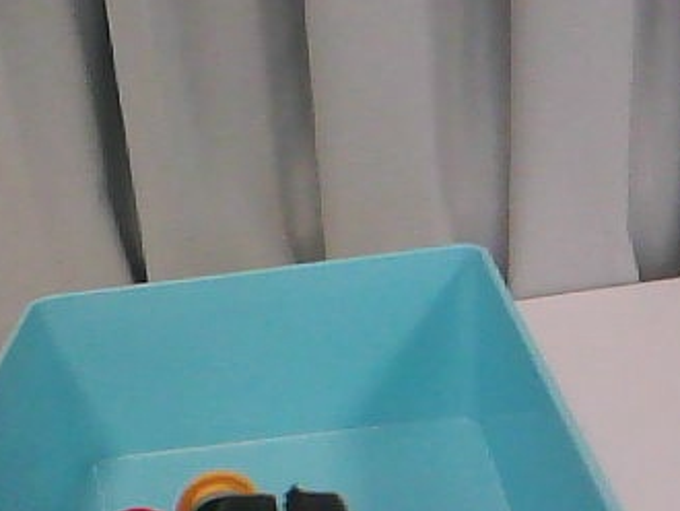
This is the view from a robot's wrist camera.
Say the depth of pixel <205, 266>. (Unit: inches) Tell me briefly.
Roughly 25.8 inches.
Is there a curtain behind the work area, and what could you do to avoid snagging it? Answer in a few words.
Yes; keep your arm clear of it.
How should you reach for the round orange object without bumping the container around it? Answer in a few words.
Come down from above, clear of the walls.
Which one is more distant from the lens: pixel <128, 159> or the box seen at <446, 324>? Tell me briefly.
My answer is pixel <128, 159>.
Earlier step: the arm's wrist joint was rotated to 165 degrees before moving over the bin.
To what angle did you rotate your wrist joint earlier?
I rotated my wrist joint to 165 degrees.
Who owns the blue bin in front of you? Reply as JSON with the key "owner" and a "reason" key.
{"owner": null, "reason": "The photo can't show who owns the bin."}
